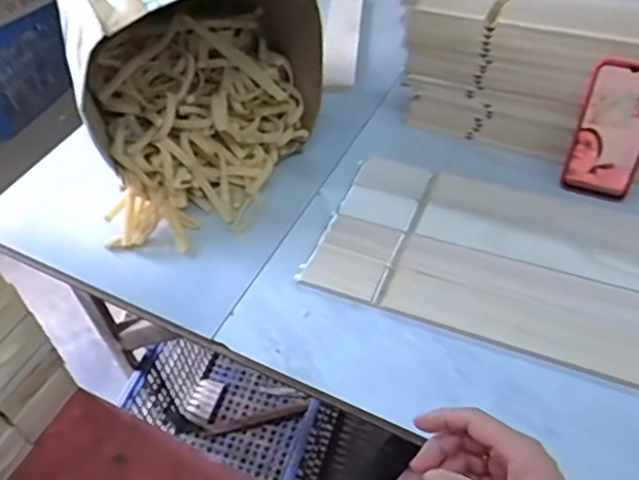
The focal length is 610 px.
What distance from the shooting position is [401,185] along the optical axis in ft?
2.630

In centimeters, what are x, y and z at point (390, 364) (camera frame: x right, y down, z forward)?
(7.3, 12.8, 63.1)

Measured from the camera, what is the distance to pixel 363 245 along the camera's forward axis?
0.737 metres

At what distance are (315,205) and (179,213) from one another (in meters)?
0.175

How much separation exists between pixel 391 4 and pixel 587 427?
812mm

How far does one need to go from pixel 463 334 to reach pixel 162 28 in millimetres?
538

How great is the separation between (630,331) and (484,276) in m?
0.152

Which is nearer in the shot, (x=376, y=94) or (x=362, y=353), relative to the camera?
(x=362, y=353)

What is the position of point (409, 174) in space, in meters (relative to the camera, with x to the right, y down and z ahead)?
(0.119, -0.086, 0.815)

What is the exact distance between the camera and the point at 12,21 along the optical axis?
1.862 m

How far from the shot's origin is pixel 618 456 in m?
0.558

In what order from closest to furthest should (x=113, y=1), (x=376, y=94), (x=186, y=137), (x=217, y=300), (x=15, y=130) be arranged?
1. (x=113, y=1)
2. (x=217, y=300)
3. (x=186, y=137)
4. (x=376, y=94)
5. (x=15, y=130)

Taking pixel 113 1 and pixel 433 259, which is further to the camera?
pixel 433 259

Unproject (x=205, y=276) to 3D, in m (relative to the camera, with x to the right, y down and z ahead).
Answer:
(-0.135, 0.043, 0.713)

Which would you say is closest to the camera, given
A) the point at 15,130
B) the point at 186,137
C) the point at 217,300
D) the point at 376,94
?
the point at 217,300

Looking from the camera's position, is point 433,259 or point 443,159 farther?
point 443,159

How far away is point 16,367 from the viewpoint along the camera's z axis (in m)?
0.774

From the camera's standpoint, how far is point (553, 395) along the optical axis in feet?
1.970

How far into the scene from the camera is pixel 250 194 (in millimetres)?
796

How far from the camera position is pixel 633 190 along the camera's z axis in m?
0.769

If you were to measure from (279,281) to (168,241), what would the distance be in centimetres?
16.4

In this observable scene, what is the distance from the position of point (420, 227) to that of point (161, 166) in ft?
1.069

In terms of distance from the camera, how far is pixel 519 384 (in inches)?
24.03
